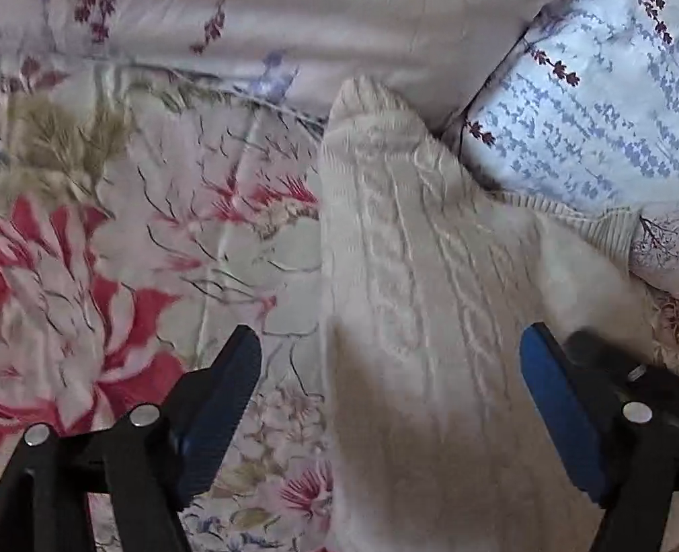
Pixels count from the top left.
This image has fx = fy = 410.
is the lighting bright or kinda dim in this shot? kinda dim and soft
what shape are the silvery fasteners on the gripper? round, like little discs
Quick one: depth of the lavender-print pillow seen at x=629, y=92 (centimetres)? 19.9
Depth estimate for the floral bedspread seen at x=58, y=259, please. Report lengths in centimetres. 13.4
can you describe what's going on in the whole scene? a cream cable-knit garment is laid out on a bedspread with big pink and red flowers. pillows with small floral prints sit along the top, and two dark gripper fingers with blue pads reach in from the bottom.
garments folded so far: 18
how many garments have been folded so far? 18 garments have been folded so far.
